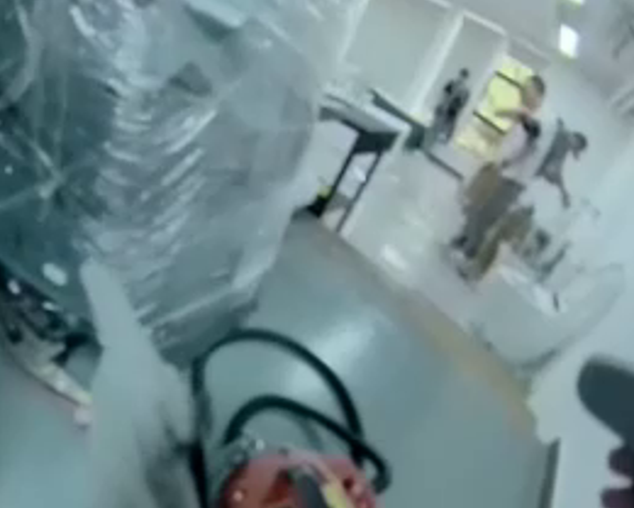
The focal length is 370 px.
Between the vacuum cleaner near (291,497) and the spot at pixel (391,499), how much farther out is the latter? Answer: about 56.1 cm
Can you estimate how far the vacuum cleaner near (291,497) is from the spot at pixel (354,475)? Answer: about 13.6 cm
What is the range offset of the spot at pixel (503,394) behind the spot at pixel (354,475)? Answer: about 131.7 cm
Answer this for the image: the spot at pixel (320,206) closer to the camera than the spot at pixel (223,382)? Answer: nope
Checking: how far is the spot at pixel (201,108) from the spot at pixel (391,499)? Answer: about 109.0 cm
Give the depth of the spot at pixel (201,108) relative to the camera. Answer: about 49.6 cm
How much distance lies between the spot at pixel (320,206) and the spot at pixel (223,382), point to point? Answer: about 137.3 cm
